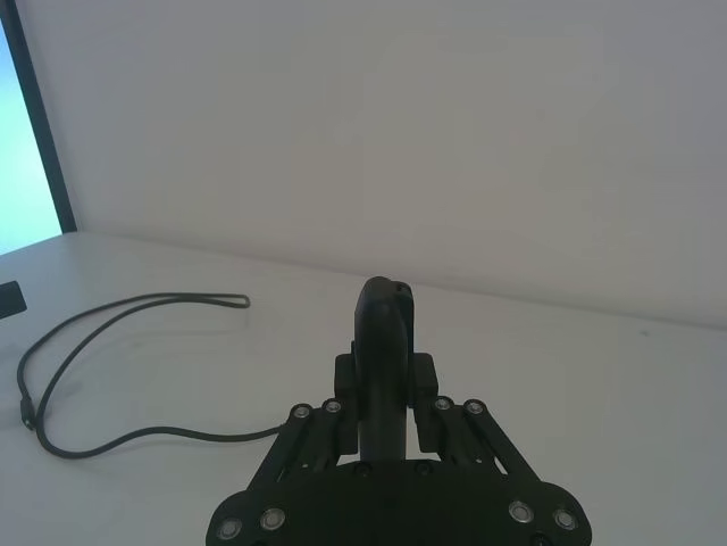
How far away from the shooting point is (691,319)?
515 mm

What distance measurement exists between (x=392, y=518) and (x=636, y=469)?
1.017ft

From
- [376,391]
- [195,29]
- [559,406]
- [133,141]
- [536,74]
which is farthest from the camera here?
[133,141]

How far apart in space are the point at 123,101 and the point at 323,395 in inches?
21.53

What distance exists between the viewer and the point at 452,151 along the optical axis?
52.8 centimetres

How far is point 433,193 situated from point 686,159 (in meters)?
0.266

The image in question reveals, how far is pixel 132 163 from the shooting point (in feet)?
2.282

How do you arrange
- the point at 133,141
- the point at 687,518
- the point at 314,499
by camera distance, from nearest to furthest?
the point at 314,499 → the point at 687,518 → the point at 133,141

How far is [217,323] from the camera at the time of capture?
500 millimetres

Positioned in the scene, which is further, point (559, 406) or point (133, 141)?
point (133, 141)

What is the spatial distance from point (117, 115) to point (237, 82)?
8.81 inches

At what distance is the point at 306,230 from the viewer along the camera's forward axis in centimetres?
63.8

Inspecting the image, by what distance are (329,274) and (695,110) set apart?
0.450m

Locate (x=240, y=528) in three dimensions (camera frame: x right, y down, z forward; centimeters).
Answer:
(-2.6, 5.5, 9.5)

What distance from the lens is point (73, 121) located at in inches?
27.61

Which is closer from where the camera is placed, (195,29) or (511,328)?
(511,328)

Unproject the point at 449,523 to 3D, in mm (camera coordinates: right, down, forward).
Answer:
(18, 54, 95)

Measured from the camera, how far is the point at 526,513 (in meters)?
0.097

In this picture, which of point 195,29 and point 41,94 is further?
point 41,94

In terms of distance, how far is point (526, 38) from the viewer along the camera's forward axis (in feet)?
1.501

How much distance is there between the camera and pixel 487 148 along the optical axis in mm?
513

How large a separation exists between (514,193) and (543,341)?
0.173m

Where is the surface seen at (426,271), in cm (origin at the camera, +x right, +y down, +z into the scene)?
(8.4, -0.1, 60.1)
